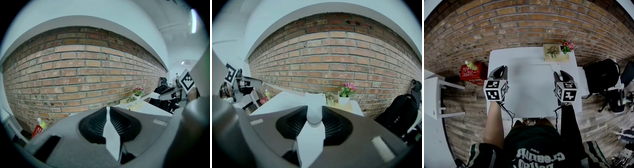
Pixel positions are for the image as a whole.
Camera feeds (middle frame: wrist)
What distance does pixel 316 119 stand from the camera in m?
0.096

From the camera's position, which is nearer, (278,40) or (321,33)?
(321,33)

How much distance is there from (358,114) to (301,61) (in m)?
0.572

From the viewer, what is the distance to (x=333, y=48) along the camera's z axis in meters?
0.309

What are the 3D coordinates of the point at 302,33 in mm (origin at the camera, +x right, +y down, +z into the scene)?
(-110, -398, 303)

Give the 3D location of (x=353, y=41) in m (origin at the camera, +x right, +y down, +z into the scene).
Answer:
(0.255, -0.282, 0.252)

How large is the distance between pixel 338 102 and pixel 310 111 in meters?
0.298

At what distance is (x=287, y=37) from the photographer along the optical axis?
0.336 m

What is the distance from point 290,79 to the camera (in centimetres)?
49.3

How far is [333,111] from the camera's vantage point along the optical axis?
75mm

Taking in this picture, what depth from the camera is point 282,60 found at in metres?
0.437

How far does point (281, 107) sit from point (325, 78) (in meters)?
0.422

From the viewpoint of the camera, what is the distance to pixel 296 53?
38.2 cm

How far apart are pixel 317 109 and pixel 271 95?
1.013 metres

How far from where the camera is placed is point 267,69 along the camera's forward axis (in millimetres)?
545

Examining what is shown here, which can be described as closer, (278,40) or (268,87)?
(278,40)

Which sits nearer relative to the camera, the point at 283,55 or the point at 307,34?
the point at 307,34
